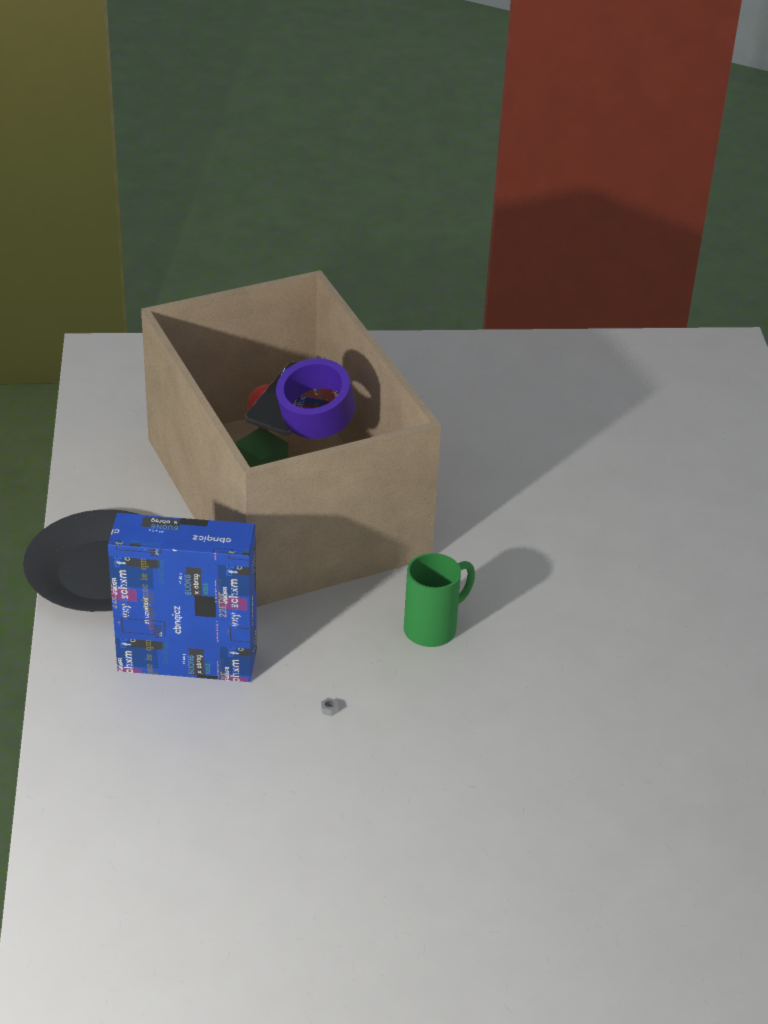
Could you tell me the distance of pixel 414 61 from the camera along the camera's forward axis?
5559 mm

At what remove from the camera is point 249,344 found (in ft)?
8.55

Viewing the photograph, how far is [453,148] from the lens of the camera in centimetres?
516.5

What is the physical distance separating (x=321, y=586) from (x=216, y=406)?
0.37 meters

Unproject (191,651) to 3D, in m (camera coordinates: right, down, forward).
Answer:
(-0.231, 0.168, 2.258)

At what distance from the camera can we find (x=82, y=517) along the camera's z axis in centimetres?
248.0

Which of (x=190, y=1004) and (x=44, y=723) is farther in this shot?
(x=44, y=723)

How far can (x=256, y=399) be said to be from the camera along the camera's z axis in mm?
2549

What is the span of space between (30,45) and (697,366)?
1.64 meters

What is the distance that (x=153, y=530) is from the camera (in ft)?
7.16

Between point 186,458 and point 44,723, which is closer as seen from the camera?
point 44,723

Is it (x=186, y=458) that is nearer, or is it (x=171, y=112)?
(x=186, y=458)

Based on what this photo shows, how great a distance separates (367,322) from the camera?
14.758 ft

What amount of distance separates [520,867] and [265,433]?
0.77m

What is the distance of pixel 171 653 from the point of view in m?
2.26

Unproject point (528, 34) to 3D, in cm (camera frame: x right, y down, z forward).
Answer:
(25.7, -84.8, 333.6)

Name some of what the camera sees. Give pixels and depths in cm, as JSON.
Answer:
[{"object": "box", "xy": [184, 596], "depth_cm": 220.1}]

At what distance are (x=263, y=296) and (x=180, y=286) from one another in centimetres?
206.5
